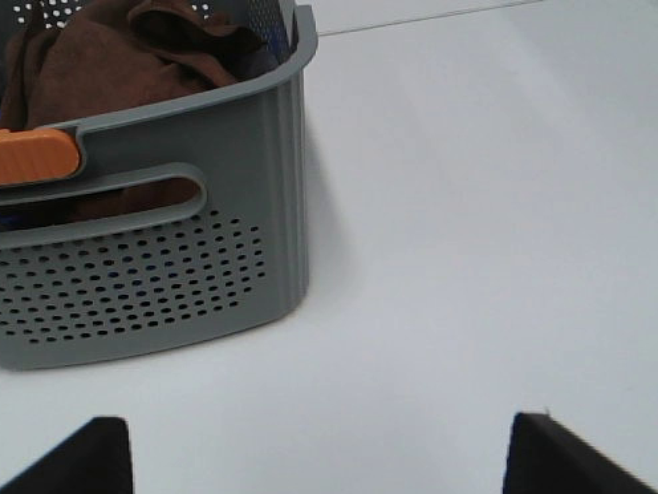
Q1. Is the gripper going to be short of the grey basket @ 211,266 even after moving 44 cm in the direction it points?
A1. no

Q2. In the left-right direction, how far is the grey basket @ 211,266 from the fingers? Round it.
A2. Approximately 6 cm left.

